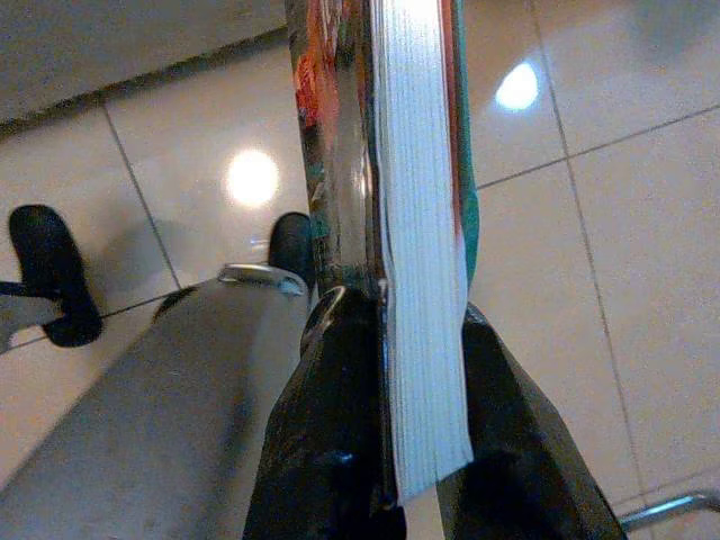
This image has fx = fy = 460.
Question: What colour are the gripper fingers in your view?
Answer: Black

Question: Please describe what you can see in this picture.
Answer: A black gripper holds a book with its page edges facing the camera, above a shiny, light tiled floor with a person's dark shoe and grey clothing visible on the left.

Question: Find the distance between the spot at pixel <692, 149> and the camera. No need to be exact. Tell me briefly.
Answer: It's 26 in away.

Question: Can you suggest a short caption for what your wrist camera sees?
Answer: Gripper holding a book above tiles

